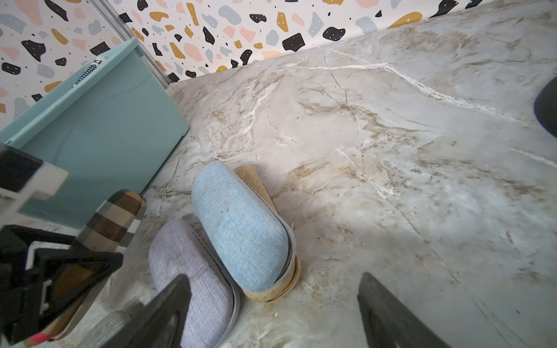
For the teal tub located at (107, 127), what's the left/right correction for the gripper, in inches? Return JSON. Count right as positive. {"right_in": -10.6}
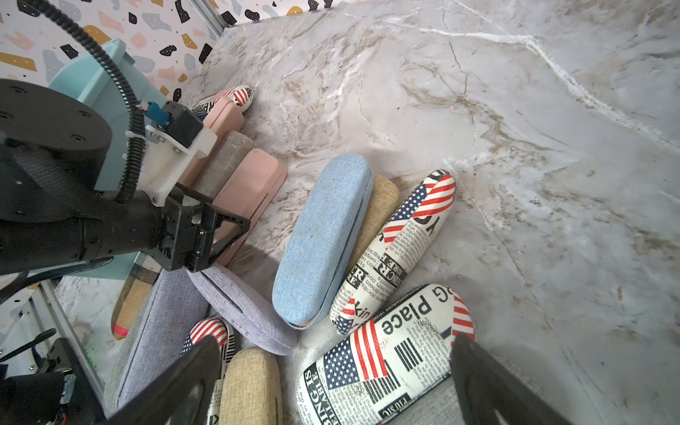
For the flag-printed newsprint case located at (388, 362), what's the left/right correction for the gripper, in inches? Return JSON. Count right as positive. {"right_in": 1.6}
